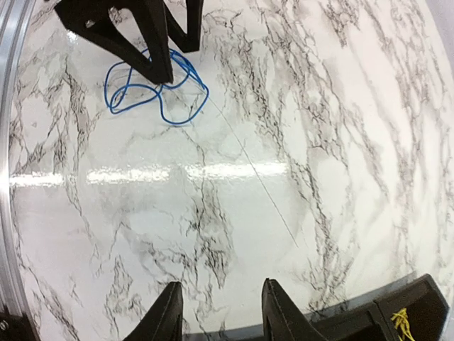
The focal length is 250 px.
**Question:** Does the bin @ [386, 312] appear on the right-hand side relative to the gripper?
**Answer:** Yes

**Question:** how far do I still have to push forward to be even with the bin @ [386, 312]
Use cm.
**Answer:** It's 4.8 cm.

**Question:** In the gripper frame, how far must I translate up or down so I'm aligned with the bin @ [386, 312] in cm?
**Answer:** Around 14.9 cm down, I think.

